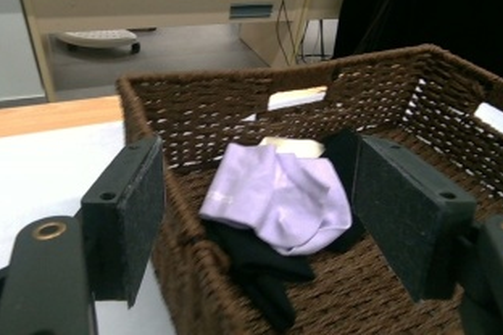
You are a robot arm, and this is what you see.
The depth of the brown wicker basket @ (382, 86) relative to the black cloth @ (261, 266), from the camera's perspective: farther.
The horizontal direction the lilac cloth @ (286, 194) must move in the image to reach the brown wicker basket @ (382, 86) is right.
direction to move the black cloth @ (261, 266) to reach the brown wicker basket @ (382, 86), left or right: right
